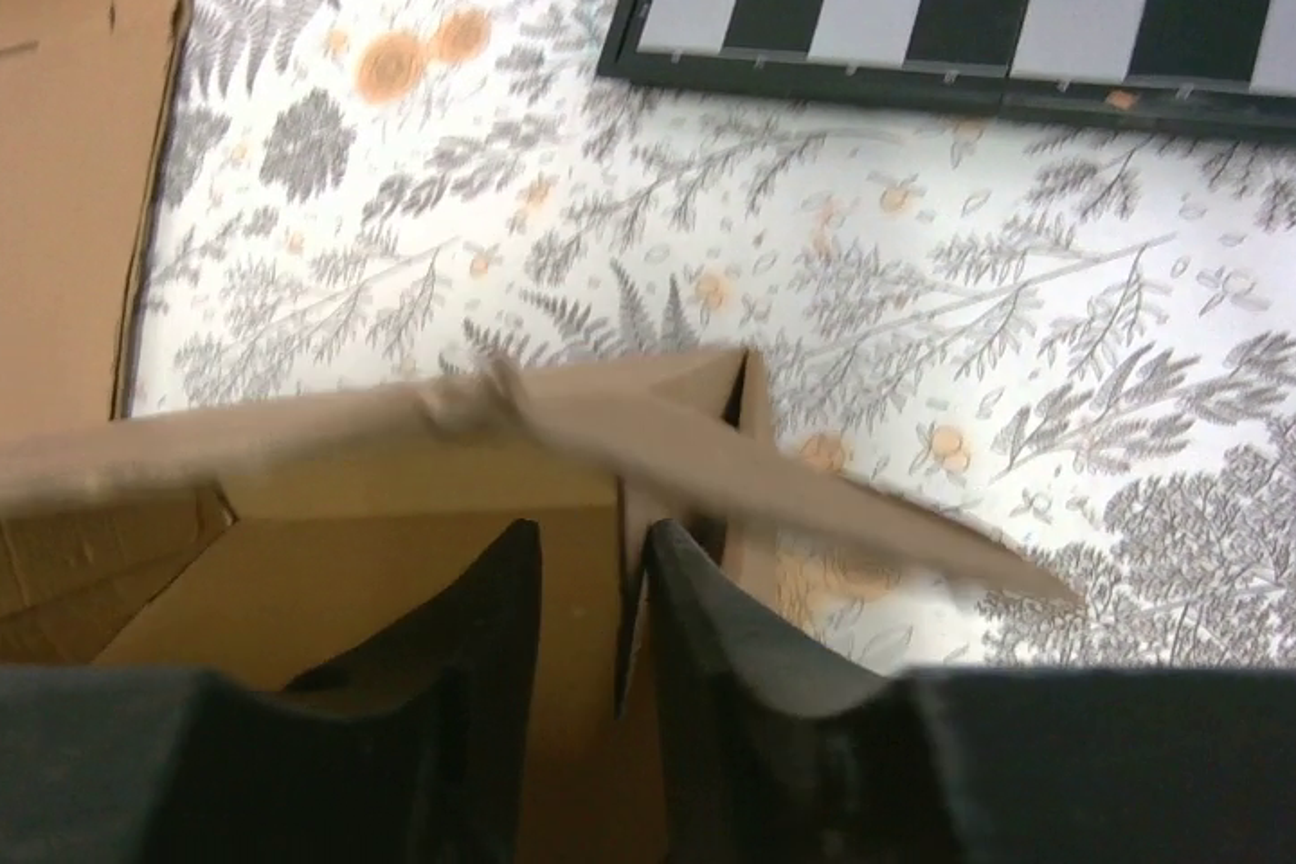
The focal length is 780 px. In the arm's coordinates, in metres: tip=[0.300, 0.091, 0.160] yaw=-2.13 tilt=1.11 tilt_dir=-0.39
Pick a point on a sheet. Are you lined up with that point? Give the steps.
Sheet: at (1041, 301)
Where the gripper would land if it went straight down: (733, 569)
Offset right in the picture ≈ 0.114 m
Offset up in the picture ≈ 0.091 m
Picture right, in the arm's axes = (cos(yaw), sin(yaw)) = (cos(-2.13), sin(-2.13)) = (-0.531, -0.848)
Picture up, in the arm's axes = (-sin(yaw), cos(yaw)) = (0.848, -0.531)
Move = offset right × picture right + offset up × picture up = 0.114 × (-0.531, -0.848) + 0.091 × (0.848, -0.531) = (0.017, -0.145) m
Target = tip + move = (0.300, 0.091) + (0.017, -0.145) = (0.317, -0.054) m
Distance to move = √(0.017² + (-0.145)²) = 0.146 m
Lined up (within 0.02 m)? 0.146 ≥ 0.02, so no
